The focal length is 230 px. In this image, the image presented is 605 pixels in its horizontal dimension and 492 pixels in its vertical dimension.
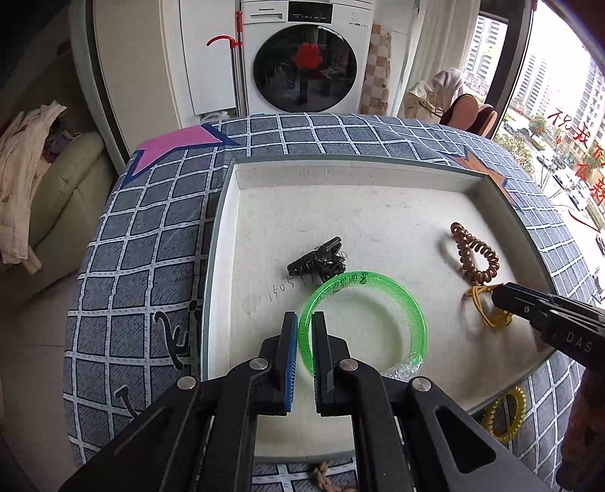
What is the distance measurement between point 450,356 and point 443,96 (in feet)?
3.23

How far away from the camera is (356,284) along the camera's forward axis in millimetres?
146

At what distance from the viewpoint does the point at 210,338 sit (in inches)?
4.30

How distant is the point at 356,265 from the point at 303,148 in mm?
166

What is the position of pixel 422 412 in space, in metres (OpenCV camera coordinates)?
(0.033, 0.043, 0.049)

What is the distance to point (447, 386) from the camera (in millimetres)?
118

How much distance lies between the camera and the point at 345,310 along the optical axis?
0.15 metres

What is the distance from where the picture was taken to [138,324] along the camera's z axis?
13.5 centimetres

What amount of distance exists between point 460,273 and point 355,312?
10.3cm

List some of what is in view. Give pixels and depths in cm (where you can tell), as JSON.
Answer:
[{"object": "black hair clip", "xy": [317, 260], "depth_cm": 14.9}, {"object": "washing machine", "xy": [304, 56]}, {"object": "green bangle", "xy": [362, 322]}, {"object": "white tray floor", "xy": [340, 211], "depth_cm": 19.5}]

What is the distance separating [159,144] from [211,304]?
0.990 feet

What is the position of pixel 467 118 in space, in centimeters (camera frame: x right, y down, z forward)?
(59.2, -51.1, 57.8)

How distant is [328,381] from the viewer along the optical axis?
70mm

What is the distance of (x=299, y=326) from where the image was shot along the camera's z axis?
0.399 ft

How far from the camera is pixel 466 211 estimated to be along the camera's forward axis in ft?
0.69

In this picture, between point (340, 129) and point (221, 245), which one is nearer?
point (221, 245)

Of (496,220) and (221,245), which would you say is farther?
(496,220)

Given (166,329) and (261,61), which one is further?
(261,61)
